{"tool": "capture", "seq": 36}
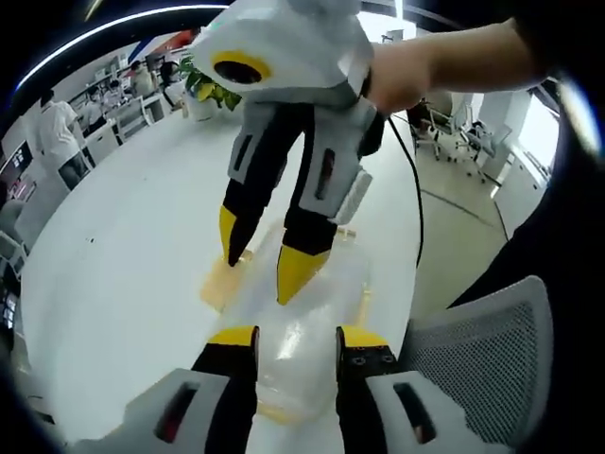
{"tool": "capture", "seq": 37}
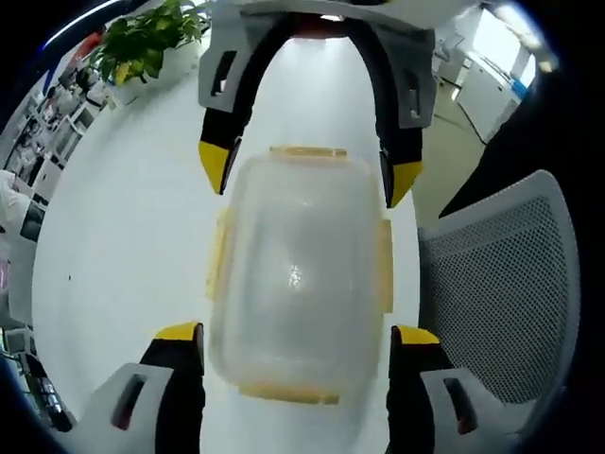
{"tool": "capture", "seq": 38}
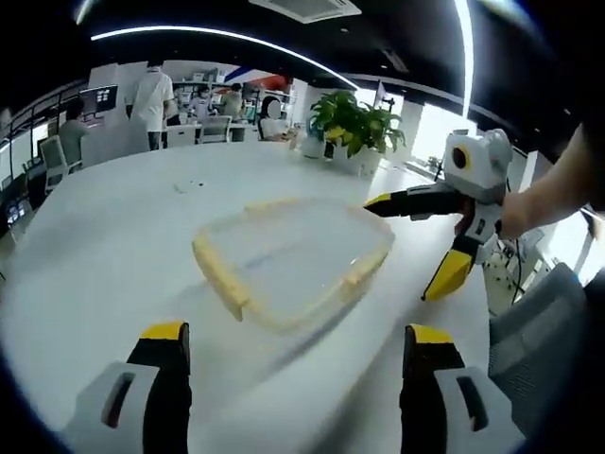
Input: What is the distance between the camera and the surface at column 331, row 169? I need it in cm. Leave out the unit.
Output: 71.0
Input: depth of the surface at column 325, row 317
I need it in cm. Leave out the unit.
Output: 17.8
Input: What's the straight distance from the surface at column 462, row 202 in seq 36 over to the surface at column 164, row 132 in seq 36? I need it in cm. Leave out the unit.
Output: 243.4
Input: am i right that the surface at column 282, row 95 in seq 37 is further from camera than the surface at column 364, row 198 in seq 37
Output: yes
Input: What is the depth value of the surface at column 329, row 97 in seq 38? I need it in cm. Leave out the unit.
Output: 66.7
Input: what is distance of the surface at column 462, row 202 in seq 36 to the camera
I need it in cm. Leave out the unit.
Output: 154.1
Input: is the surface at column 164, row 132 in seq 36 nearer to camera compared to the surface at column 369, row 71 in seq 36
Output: no
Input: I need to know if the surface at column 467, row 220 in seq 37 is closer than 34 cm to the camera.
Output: yes
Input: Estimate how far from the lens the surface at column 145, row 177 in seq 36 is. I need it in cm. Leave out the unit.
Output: 39.9
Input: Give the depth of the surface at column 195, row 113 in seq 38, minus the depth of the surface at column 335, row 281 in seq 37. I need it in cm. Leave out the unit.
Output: 346.3
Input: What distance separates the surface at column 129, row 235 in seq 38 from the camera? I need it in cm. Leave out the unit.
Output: 21.2
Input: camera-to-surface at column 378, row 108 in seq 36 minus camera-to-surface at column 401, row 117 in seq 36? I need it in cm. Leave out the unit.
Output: -60.8
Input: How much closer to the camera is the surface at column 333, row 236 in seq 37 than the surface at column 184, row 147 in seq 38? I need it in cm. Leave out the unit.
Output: 56.2
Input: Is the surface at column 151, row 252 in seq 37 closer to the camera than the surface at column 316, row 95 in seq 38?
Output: yes
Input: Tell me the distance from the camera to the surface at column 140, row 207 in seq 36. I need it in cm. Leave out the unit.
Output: 32.7
